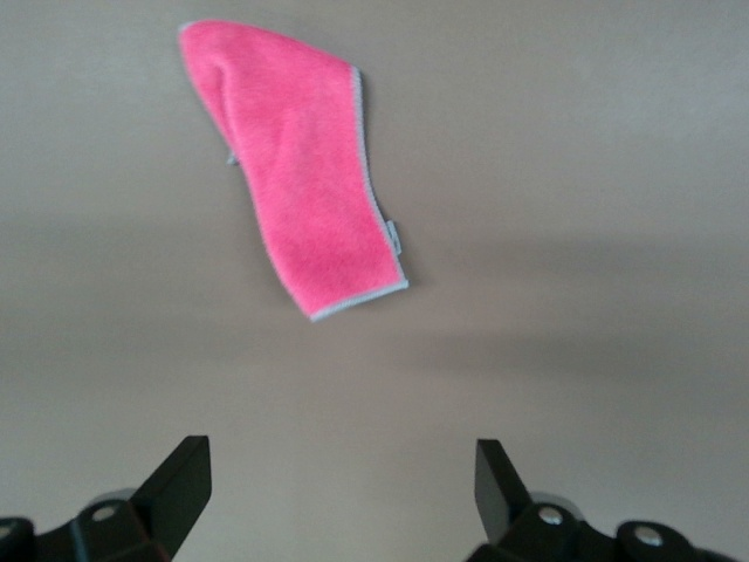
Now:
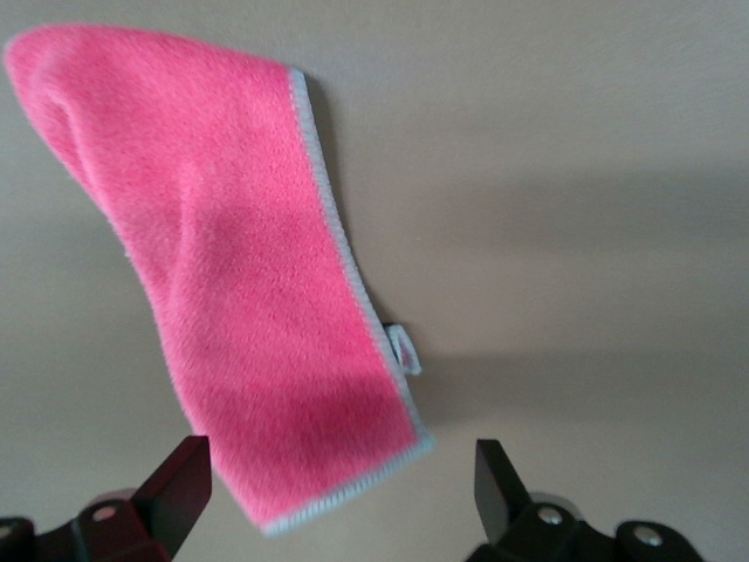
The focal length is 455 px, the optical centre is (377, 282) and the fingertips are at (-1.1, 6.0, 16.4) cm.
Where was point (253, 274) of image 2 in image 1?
[315, 178]
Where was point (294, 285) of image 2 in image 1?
[336, 188]
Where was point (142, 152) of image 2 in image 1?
[261, 99]
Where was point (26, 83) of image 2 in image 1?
[195, 51]
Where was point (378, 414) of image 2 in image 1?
[380, 263]
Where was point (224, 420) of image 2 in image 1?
[292, 258]
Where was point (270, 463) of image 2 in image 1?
[319, 281]
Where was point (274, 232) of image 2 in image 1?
[328, 156]
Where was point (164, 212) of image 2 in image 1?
[270, 135]
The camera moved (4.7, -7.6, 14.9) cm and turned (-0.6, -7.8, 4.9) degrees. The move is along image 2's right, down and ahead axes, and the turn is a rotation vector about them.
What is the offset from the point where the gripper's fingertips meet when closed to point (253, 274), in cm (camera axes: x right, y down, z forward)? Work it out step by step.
Same point in image 1: (315, 178)
Lens distortion: small
Corrected for the turn = (315, 178) rotated by (0.6, 7.8, -4.9) degrees = (368, 177)
Shift in x = 368 - 253 = 115 px
Pixels from centre = 368 - 377 = -9 px
Depth = (focal length · move right - pixels from centre · move ahead) / shift = (455 · 4.7 - (-9) · 14.9) / 115 = (2138.5 - (-134.1)) / 115 = 2272.6 / 115 = 19.8 cm
Right of the camera = (x - centre x) · depth / focal length = (253 - 377) · 19.8 / 455 = -5.4 cm
Down from the camera = (y - centre y) · depth / focal length = (274 - 282) · 19.8 / 455 = -0.3 cm
Offset = (right, down, depth) - fingertips = (-5.4, -0.3, 19.8) - (-1.1, 6.0, 16.4) = (-4.3, -6.3, 3.4) cm
Between the fingers? no
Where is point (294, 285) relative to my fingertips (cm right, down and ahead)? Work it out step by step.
Same point in image 1: (336, 188)
Lens distortion: small
Corrected for the turn = (336, 188) rotated by (0.6, 7.8, -4.9) degrees = (390, 185)
Shift in y = 185 - 285 = -100 px
Pixels from centre = 185 - 282 = -97 px
Depth = (focal length · move down - pixels from centre · move ahead) / shift = (455 · (-7.6) - (-97) · 14.9) / (-100) = (-3458 - (-1445.3)) / (-100) = -2012.7 / (-100) = 20.1 cm
Right of the camera = (x - centre x) · depth / focal length = (294 - 377) · 20.1 / 455 = -3.7 cm
Down from the camera = (y - centre y) · depth / focal length = (285 - 282) · 20.1 / 455 = 0.1 cm
Offset = (right, down, depth) - fingertips = (-3.7, 0.1, 20.1) - (-1.1, 6.0, 16.4) = (-2.6, -5.9, 3.7) cm
Between the fingers? no
